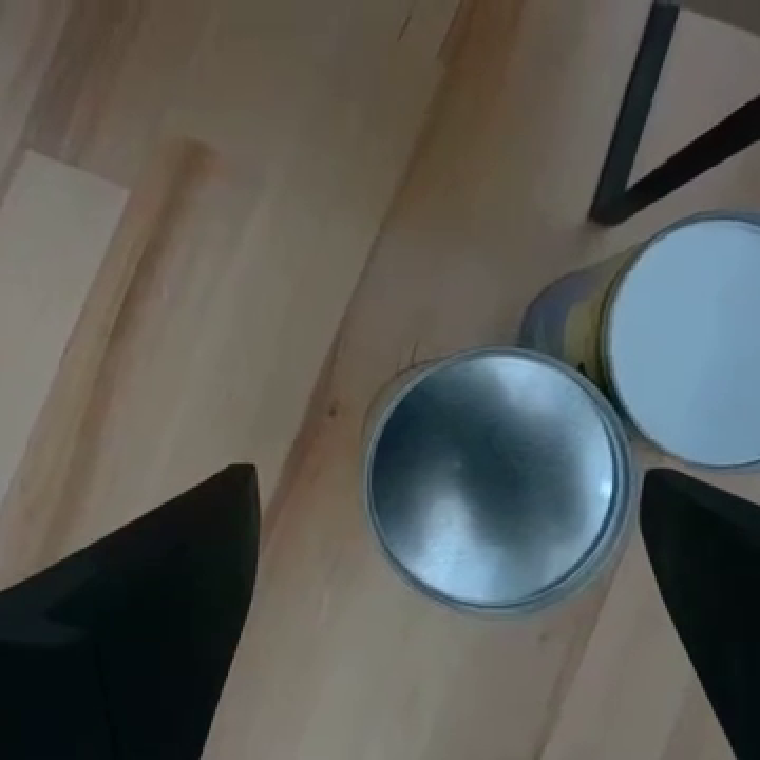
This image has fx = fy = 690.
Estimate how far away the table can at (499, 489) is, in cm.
17.8
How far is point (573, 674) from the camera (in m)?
0.271
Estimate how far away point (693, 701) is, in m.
0.275
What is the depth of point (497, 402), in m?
0.173
